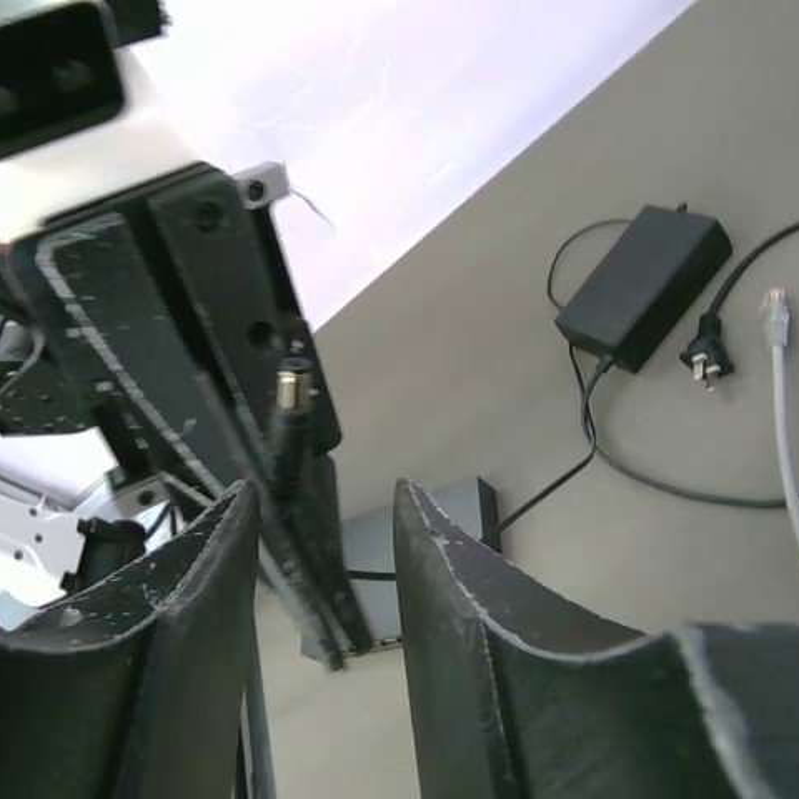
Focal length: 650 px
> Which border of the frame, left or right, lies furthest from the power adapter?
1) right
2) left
2
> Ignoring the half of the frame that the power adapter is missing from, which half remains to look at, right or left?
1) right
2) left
1
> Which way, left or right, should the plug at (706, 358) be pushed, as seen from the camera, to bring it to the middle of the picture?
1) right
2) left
2
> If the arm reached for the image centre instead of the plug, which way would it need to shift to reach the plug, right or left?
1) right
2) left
1
